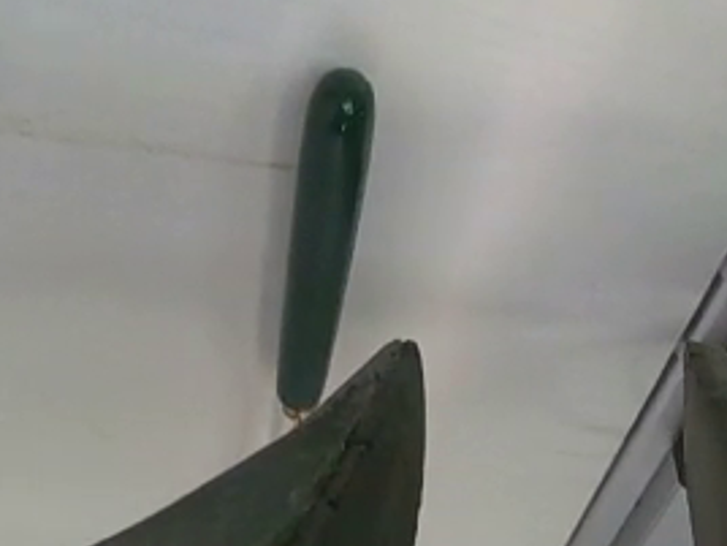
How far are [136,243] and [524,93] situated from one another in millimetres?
84

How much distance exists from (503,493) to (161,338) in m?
0.10

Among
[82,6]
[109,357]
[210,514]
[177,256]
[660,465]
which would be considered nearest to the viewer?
[210,514]

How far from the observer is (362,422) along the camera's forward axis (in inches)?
4.44

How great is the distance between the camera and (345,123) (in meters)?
0.19

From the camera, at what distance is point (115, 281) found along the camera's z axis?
0.754 ft

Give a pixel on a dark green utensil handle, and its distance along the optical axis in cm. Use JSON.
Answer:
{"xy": [332, 221], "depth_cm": 20.2}

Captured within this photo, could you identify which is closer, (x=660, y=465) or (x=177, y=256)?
(x=177, y=256)

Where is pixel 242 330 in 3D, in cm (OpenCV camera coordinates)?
(-2.5, 1.2, 23.9)

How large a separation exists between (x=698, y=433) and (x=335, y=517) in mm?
56

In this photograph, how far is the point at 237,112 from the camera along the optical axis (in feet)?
0.65

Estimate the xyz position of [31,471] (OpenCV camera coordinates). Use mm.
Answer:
(-80, 48, 280)

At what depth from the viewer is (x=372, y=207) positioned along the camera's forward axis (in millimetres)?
212

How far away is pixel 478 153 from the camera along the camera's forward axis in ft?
0.66

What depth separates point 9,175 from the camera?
210mm

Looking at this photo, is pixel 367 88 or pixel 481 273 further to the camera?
pixel 481 273

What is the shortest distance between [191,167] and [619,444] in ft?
0.43

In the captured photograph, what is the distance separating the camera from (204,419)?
0.26m
